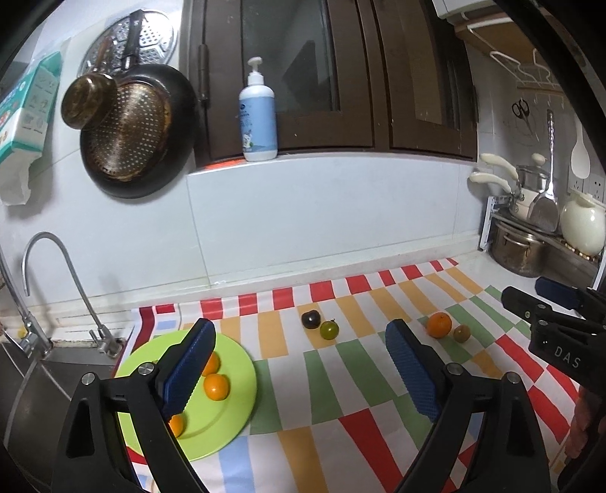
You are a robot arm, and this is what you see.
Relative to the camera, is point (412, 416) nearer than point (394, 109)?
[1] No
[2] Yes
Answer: [2] Yes
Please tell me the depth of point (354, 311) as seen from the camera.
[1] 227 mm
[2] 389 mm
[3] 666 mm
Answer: [2] 389 mm
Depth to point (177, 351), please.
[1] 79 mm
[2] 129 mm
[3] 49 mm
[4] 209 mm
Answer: [1] 79 mm
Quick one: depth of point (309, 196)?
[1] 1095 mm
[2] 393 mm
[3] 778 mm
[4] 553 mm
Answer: [2] 393 mm
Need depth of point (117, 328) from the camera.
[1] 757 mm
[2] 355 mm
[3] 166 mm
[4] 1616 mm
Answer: [2] 355 mm
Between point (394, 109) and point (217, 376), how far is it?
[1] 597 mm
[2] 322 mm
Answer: [1] 597 mm
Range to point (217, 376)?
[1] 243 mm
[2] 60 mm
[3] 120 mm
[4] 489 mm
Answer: [1] 243 mm
